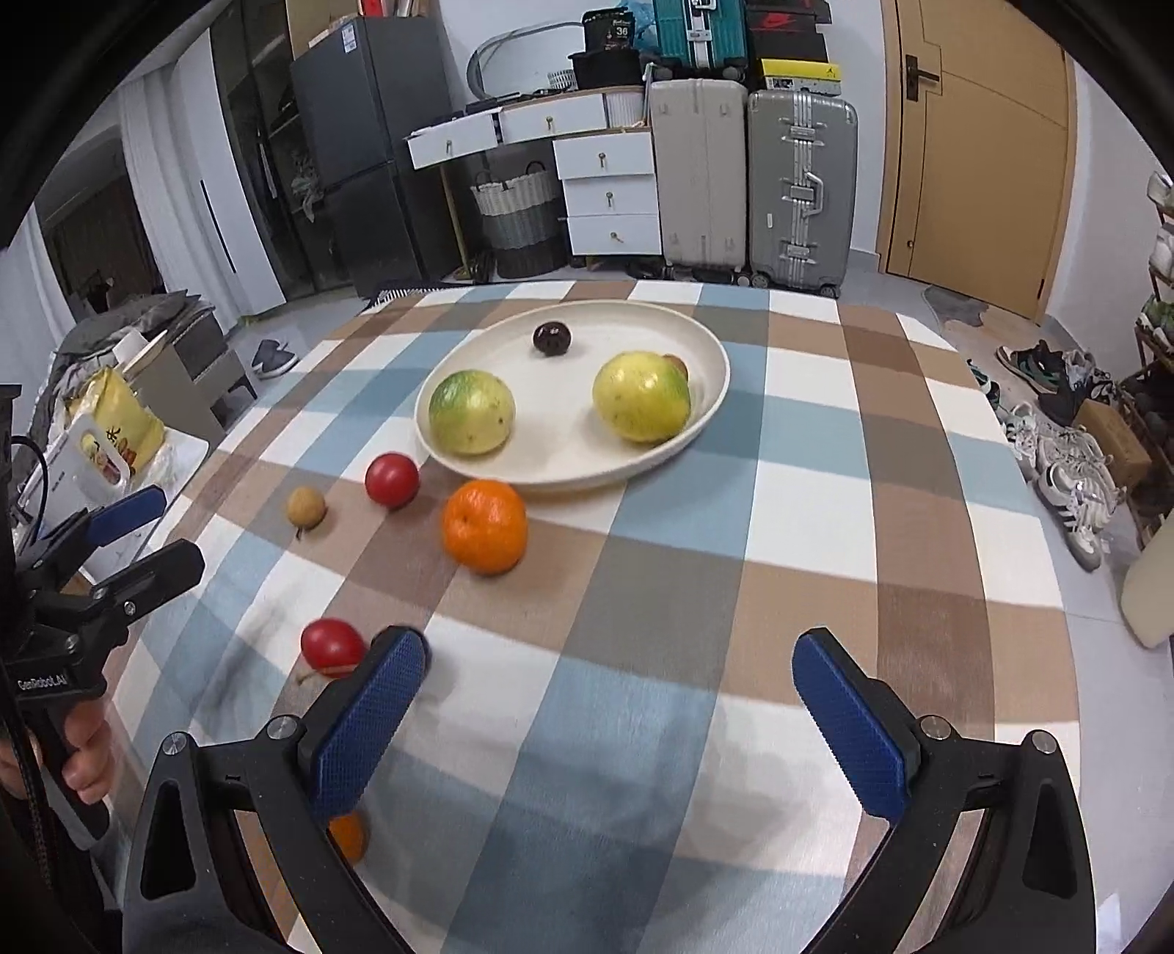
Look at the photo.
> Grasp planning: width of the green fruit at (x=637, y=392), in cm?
Roughly 4.9 cm
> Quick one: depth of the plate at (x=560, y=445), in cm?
Roughly 25.5 cm
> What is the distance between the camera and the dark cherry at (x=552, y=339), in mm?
Roughly 307 mm
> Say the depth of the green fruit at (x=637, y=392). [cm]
Roughly 21.4 cm
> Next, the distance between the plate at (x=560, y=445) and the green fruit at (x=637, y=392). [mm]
Roughly 62 mm
